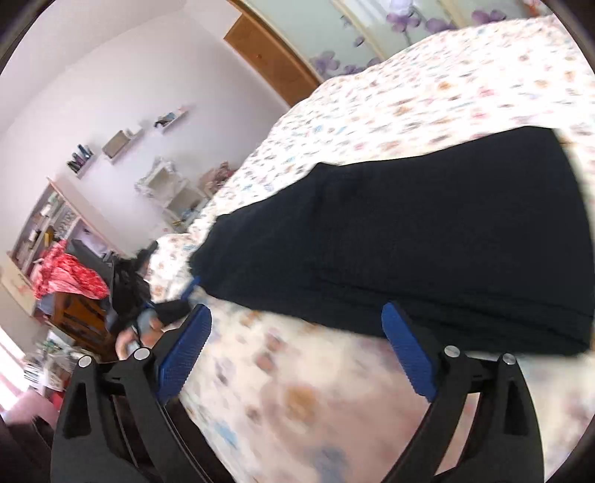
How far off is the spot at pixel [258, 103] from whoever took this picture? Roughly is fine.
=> around 273cm
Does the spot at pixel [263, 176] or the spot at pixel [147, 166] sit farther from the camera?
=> the spot at pixel [147, 166]
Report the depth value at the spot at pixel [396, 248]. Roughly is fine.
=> around 17cm
